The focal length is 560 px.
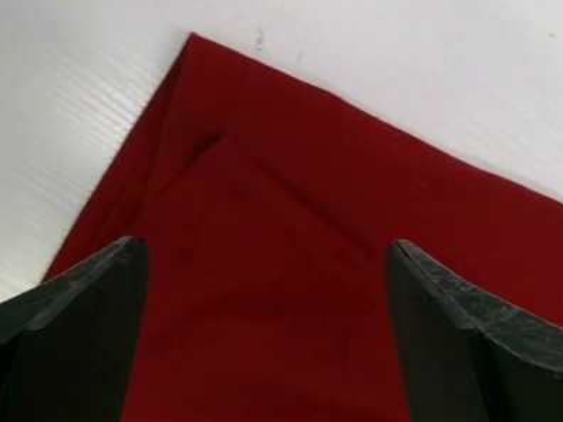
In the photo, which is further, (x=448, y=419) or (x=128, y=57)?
(x=128, y=57)

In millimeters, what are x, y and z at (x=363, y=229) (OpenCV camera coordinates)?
(38, 8, 257)

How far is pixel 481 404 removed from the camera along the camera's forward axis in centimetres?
7.7

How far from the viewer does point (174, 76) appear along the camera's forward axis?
24.2cm

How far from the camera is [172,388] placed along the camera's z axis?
252 millimetres

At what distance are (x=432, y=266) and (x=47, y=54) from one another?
0.193 metres

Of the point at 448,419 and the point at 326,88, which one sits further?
the point at 326,88

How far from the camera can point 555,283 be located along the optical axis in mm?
269

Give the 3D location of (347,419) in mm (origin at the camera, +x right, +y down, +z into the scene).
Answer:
(31, 97, 263)

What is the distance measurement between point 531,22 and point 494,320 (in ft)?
0.727

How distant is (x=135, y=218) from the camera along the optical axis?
244 mm

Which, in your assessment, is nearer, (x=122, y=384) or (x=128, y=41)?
(x=122, y=384)

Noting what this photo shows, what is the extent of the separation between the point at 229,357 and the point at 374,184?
0.337 feet

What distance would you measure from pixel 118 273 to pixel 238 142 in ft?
0.426

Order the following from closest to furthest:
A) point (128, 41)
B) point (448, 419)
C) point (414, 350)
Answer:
1. point (448, 419)
2. point (414, 350)
3. point (128, 41)

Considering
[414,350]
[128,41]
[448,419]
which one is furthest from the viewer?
[128,41]

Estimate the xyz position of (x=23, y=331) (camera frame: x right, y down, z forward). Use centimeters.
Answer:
(-3.9, 1.8, 8.6)

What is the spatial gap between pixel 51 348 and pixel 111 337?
0.096ft

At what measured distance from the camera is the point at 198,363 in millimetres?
253

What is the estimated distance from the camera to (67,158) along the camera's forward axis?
0.789 feet

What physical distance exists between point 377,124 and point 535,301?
116 mm

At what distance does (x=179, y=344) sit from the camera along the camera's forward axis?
0.824 feet

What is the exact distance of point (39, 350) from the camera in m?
0.087
